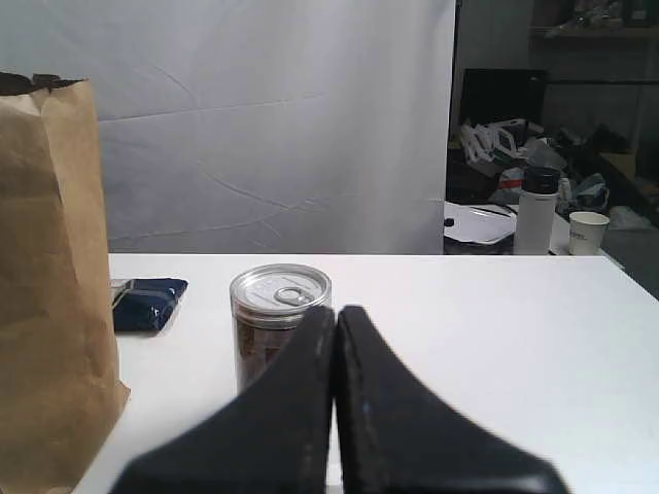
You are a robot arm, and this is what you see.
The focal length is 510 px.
Seen from the camera, the spot at column 161, row 166 lies further off than the spot at column 355, row 398 by about 966 mm.
Seen from the camera, the spot at column 510, row 90 lies further off than the spot at column 350, row 99 by about 2676 mm.
Seen from the camera, the spot at column 574, row 26 lies further off than the spot at column 462, row 230 by about 2358 mm.
The spot at column 414, row 109 appears at a camera distance of 920 mm.
As the crow flies, the spot at column 355, row 398 to the spot at column 414, row 109 is 889 mm.
The spot at column 350, row 99 lies at a distance from the spot at column 462, row 230 of about 416 mm.
